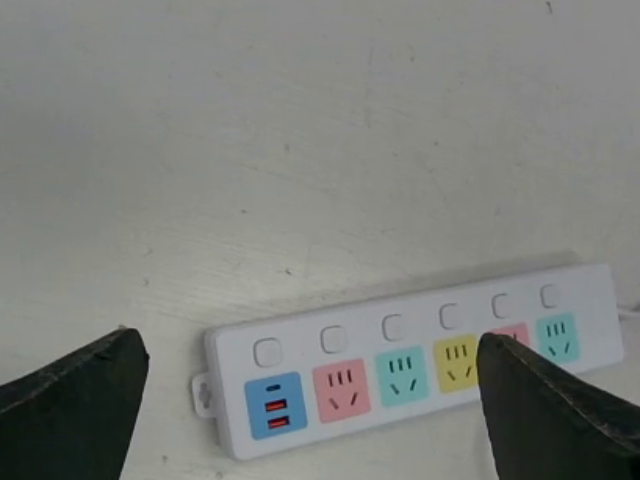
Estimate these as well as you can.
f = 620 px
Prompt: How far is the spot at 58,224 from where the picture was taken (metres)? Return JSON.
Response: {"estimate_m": 0.354}

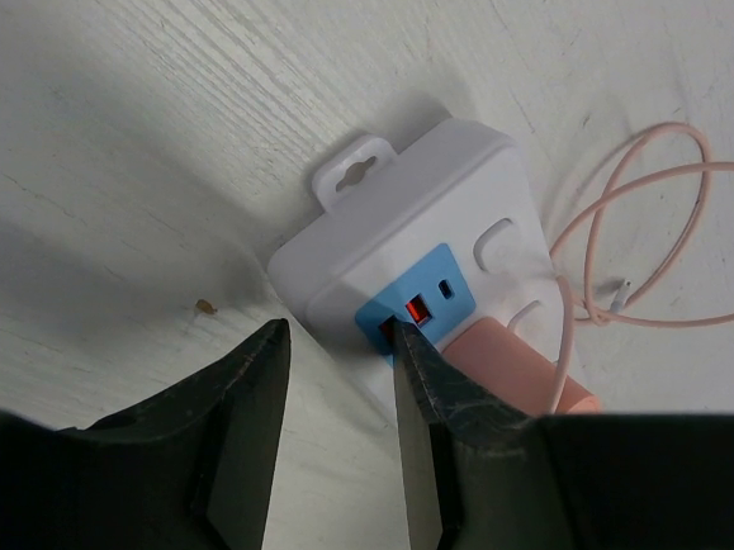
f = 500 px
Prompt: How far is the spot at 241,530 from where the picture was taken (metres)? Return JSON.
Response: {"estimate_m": 0.092}

